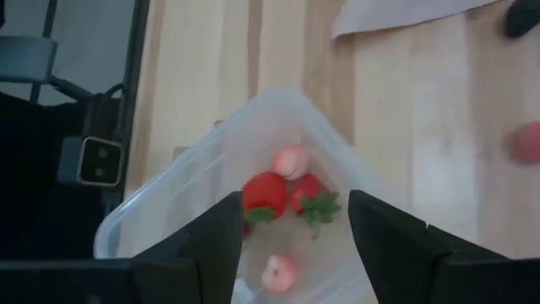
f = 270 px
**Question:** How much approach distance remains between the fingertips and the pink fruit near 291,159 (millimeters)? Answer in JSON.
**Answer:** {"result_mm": 111}

